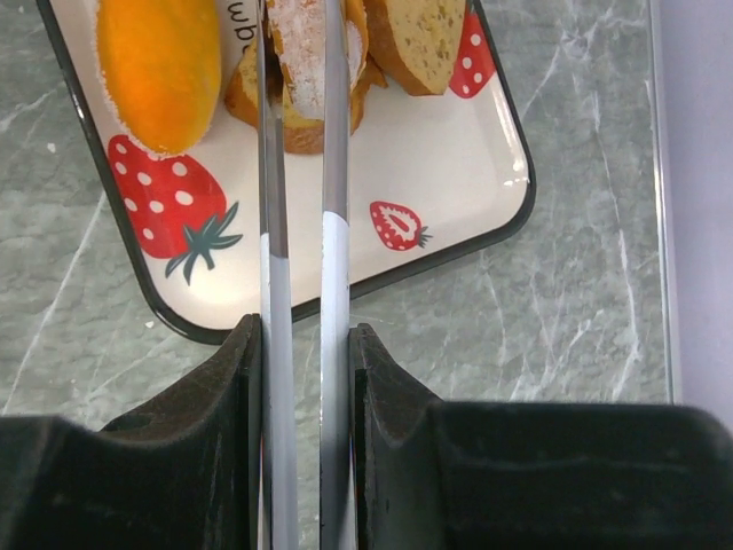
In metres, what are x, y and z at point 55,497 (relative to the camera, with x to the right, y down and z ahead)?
(-0.024, 0.017, 0.036)

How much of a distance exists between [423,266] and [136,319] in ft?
0.567

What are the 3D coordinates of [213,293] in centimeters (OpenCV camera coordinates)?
(-8.8, 1.1, 27.8)

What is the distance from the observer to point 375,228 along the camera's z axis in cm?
31.8

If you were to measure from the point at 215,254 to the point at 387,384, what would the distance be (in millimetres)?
208

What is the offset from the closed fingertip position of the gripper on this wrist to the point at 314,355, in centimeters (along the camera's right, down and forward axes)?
(-1.7, 3.1, 15.3)

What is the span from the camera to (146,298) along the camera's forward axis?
0.253 meters

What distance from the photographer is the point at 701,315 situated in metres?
0.439

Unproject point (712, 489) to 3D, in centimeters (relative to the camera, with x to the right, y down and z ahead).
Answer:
(2.2, 1.3, 3.2)

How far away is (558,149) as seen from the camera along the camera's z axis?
0.382 m

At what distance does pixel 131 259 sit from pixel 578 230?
1.029 feet

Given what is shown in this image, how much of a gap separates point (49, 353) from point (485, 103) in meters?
0.313

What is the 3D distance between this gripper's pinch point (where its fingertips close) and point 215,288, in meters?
0.149

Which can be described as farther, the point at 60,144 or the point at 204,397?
the point at 60,144

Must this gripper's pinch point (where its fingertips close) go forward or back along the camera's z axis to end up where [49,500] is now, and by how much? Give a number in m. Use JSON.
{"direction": "back", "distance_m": 0.113}

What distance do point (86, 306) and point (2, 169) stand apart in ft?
0.272

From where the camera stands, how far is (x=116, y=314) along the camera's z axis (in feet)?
0.860

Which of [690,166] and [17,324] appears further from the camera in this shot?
[690,166]

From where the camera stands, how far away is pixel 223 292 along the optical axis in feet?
0.920

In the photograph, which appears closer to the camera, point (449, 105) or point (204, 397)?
point (204, 397)

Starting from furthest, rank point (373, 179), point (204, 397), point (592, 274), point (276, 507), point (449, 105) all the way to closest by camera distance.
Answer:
point (592, 274)
point (449, 105)
point (373, 179)
point (276, 507)
point (204, 397)

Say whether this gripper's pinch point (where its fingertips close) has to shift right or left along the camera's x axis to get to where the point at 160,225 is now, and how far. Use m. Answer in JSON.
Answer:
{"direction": "left", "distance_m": 0.099}

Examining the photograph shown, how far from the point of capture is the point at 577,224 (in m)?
0.385

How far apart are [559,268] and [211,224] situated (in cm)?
25.2

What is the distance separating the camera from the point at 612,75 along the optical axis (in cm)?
40.7

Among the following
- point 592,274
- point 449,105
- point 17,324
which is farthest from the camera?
point 592,274

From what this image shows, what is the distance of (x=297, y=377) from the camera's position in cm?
29.7
